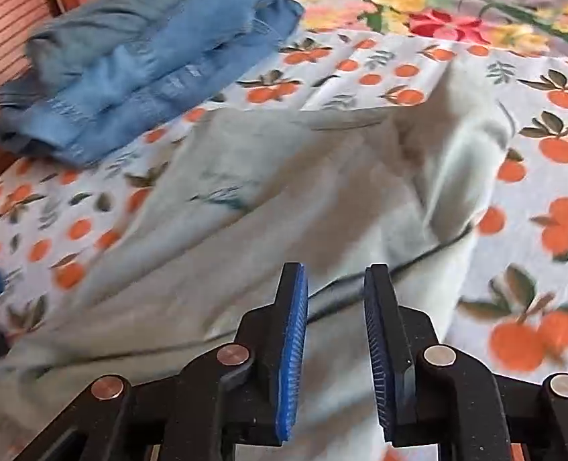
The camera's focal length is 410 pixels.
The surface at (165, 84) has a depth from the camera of 330 mm.
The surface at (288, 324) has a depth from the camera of 93 mm.
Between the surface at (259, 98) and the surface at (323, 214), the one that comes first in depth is the surface at (323, 214).
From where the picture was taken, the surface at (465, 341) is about 169 mm away.
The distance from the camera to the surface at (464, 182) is 191 mm.
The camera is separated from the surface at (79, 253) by 265 mm.
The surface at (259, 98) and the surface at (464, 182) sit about 208 mm from each other.
